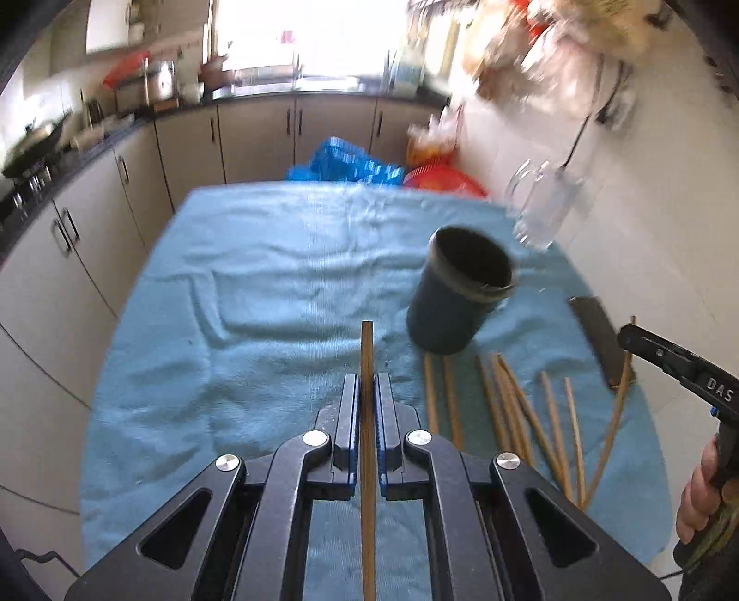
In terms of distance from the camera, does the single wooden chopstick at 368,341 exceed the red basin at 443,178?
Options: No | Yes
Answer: No
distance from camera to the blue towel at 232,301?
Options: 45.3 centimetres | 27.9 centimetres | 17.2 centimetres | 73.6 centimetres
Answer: 27.9 centimetres
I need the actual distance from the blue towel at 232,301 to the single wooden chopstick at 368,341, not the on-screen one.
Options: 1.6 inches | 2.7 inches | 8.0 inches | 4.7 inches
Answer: 8.0 inches
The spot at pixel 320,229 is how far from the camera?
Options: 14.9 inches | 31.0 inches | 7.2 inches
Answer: 14.9 inches
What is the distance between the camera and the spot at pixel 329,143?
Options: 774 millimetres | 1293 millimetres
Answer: 774 millimetres
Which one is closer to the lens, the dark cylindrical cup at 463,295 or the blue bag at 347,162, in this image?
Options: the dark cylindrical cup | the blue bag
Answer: the dark cylindrical cup
